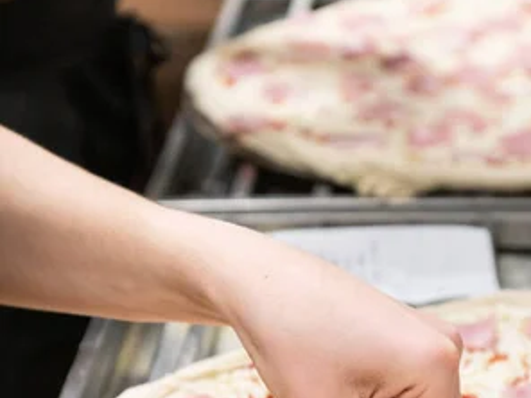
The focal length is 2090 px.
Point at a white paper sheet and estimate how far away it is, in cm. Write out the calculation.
Pixel: (408, 259)
Opposite edges: (277, 235), (496, 271)
Apparent span = sqrt((496 - 277)^2 + (271 - 235)^2) = 222 px
Actual span: about 14.5 cm
Depth = focal length * actual span / apparent span = 2090 * 14.5 / 222 = 136.5 cm
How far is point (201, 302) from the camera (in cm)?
110.4
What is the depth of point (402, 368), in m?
1.044
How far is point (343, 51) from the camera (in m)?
1.673
